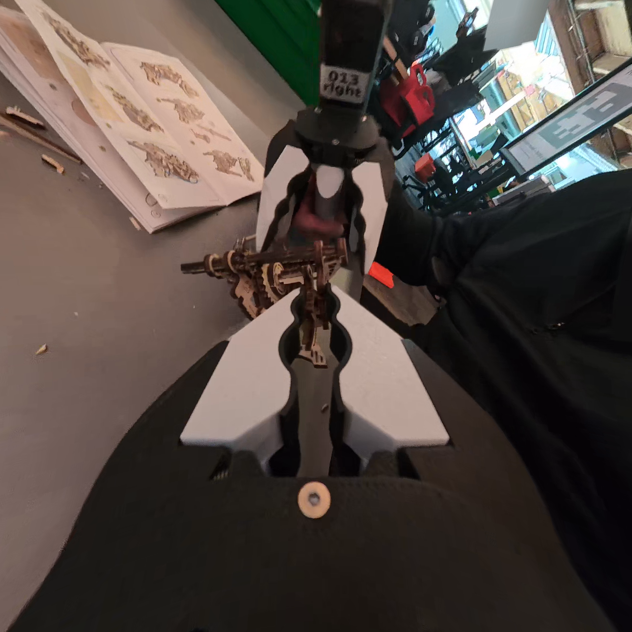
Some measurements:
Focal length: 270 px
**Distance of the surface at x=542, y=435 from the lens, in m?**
0.215

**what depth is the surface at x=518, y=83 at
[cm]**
463.0

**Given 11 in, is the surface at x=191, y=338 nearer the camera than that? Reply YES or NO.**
YES

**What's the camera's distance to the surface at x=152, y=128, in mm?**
223

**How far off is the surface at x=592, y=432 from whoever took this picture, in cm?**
19.7

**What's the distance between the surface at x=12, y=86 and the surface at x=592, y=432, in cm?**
47.0

